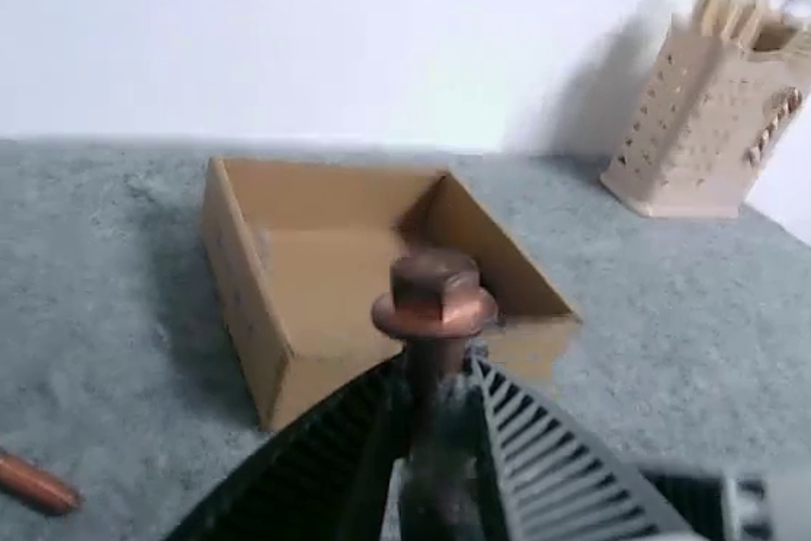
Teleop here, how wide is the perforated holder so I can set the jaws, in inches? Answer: 5.0
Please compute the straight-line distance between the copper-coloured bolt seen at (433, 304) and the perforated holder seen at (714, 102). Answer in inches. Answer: 19.3
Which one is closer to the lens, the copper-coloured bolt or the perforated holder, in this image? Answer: copper-coloured bolt
